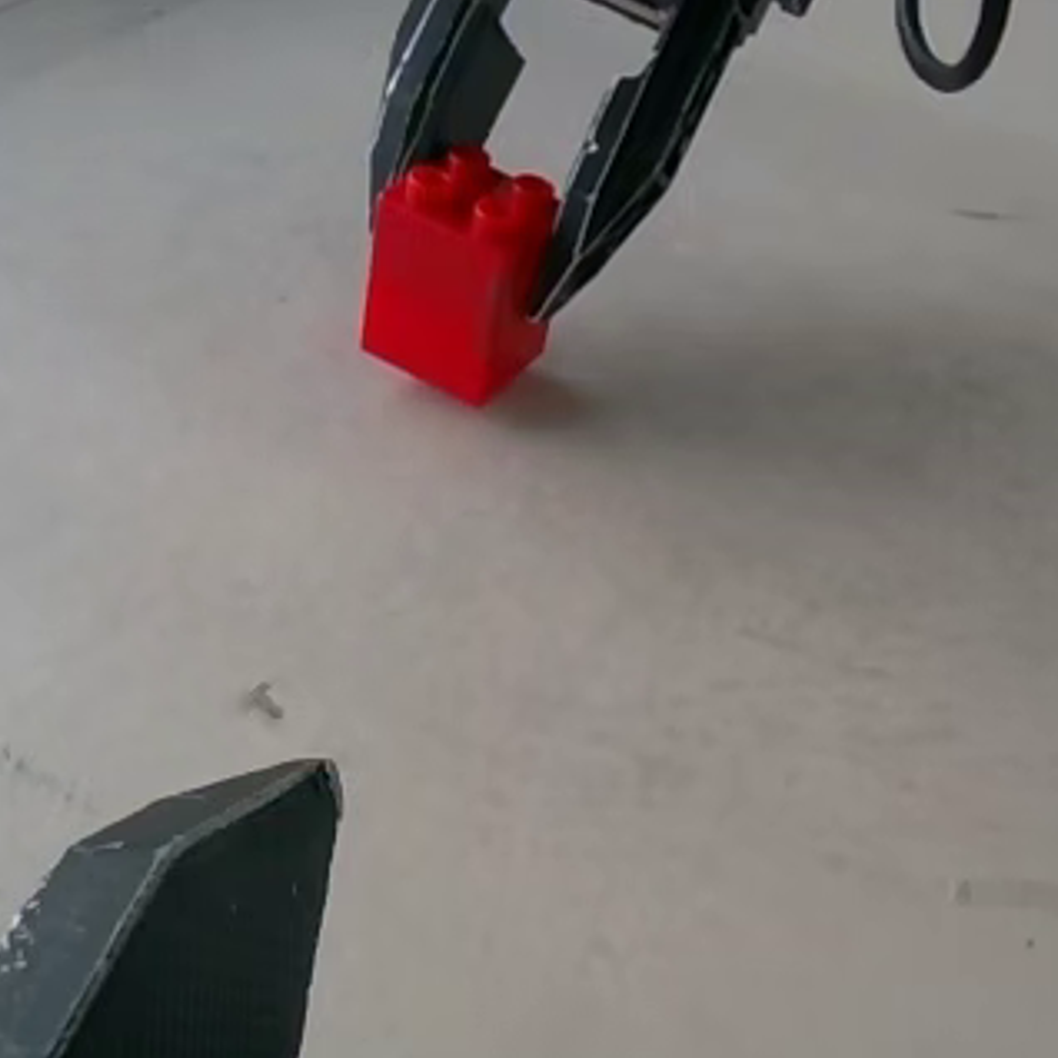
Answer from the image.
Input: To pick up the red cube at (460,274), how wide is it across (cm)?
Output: 3.3cm.
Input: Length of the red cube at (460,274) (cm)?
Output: 4.8cm.
